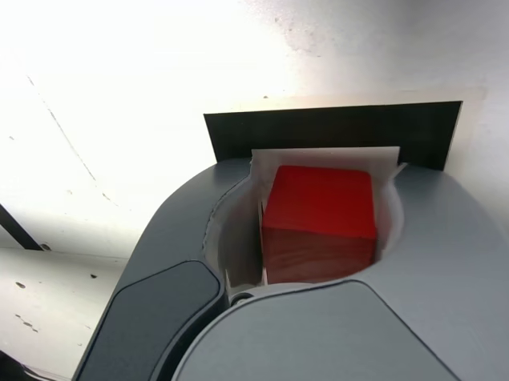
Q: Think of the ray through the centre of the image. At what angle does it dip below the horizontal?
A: 47°
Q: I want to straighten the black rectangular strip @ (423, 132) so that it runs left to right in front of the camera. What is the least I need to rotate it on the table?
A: 8°
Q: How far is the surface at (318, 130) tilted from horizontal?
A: 0°
